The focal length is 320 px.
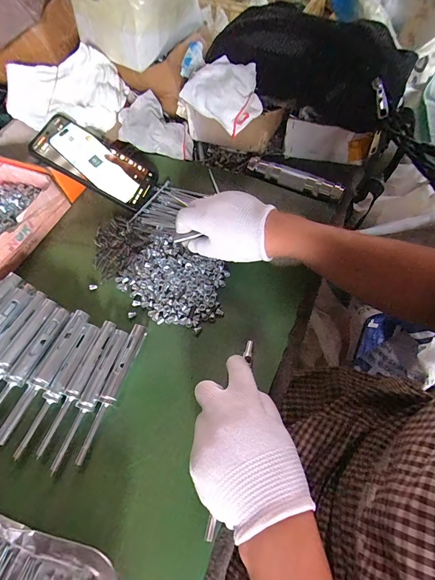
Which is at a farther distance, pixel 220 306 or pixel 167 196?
pixel 167 196

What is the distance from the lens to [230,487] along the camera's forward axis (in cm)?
22.7

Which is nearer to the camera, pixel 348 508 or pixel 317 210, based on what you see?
pixel 348 508

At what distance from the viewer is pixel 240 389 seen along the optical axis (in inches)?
10.64

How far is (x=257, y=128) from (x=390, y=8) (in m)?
0.595

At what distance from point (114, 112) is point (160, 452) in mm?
450

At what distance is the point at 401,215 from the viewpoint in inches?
24.53

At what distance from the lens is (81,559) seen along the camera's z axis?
0.241 metres

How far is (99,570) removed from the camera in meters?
0.238

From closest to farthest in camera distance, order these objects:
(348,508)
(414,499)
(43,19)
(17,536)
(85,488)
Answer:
1. (414,499)
2. (17,536)
3. (85,488)
4. (348,508)
5. (43,19)

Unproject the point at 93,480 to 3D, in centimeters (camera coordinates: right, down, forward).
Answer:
(-11.6, 17.9, 29.6)

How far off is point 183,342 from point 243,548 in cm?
19.0

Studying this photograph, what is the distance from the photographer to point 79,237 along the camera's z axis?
434mm

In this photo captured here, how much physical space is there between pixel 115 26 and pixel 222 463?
508 millimetres

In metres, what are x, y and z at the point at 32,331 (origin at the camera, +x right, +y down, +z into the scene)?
(-0.204, 0.045, 0.348)

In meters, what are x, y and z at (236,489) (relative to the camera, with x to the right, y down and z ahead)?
(0.014, 0.143, 0.226)

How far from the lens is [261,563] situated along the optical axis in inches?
8.23

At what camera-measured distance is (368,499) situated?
0.279m

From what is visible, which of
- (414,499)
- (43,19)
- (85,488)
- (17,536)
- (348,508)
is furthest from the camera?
(43,19)

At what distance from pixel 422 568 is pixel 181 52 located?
595 mm

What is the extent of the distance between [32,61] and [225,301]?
1.513ft

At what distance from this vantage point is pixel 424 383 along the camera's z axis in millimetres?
637

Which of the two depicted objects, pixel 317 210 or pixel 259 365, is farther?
pixel 317 210
